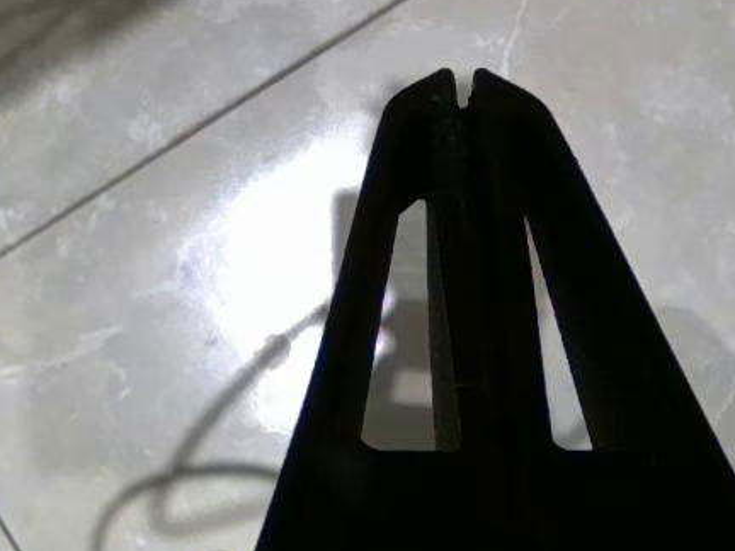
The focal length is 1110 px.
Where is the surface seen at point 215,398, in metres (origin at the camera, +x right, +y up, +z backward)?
(-0.091, -0.073, -0.678)

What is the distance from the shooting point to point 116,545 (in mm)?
681

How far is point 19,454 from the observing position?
0.681 m

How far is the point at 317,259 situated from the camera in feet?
2.211

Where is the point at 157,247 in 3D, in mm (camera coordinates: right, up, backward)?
(-127, 18, -676)

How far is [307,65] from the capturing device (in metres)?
0.674

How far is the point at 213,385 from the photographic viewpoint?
2.224 feet

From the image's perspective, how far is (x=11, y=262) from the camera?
0.677 meters

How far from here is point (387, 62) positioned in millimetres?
667

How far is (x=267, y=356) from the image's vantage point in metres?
0.676

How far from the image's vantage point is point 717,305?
674 mm

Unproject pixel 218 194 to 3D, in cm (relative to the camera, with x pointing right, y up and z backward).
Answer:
(-9.0, 5.0, -67.5)
